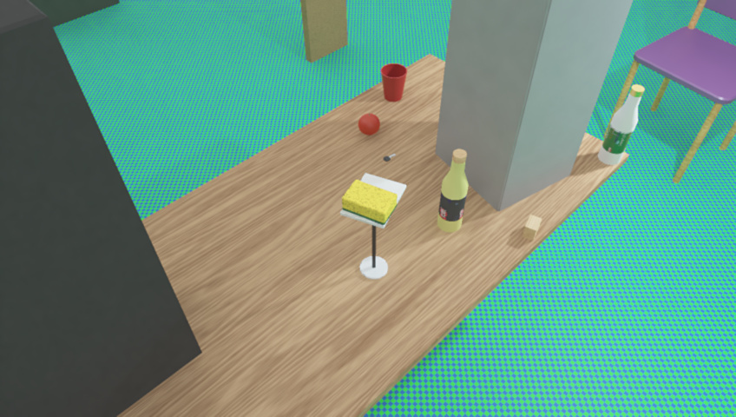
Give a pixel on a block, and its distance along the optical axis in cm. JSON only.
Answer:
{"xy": [531, 228], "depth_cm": 131.5}

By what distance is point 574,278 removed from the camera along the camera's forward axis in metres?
2.122

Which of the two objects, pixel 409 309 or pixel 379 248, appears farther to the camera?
pixel 379 248

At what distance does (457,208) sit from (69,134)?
851mm

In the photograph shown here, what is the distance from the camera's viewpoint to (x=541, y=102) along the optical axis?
1185 mm

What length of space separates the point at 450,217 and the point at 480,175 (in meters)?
0.165

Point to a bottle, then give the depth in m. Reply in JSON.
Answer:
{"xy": [621, 129], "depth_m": 1.433}

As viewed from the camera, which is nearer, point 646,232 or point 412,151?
point 412,151

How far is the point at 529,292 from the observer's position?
207.9 centimetres

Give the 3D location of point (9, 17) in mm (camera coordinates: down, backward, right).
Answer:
(-203, -587, -383)

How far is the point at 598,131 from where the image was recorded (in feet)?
8.950

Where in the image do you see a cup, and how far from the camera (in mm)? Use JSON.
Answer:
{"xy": [393, 81], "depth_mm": 1656}

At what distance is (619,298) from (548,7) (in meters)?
1.407

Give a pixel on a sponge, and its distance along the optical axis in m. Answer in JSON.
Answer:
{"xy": [370, 201], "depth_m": 1.055}

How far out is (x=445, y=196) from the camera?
1.278 m

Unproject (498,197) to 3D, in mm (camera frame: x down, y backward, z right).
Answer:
(-27, -1375, 327)

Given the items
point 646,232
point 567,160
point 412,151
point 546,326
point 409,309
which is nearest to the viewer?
point 409,309

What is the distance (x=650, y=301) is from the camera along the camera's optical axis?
2050mm

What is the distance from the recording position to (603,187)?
246.1cm

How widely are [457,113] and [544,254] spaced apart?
1.040m

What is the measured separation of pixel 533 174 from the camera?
1374mm
